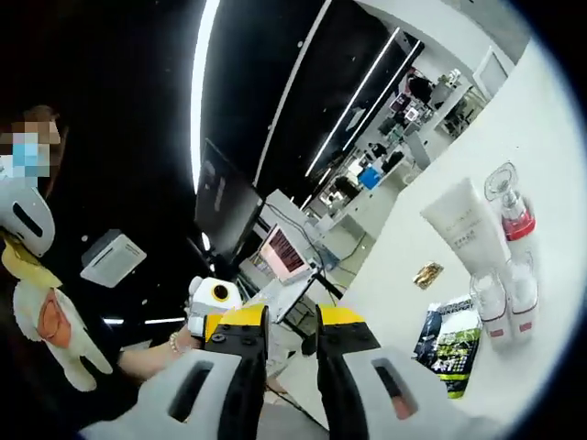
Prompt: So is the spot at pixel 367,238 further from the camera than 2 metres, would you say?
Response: yes

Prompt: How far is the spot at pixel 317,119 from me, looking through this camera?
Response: 4.02 metres

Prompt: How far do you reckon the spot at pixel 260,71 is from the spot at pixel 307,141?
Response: 2.65 metres

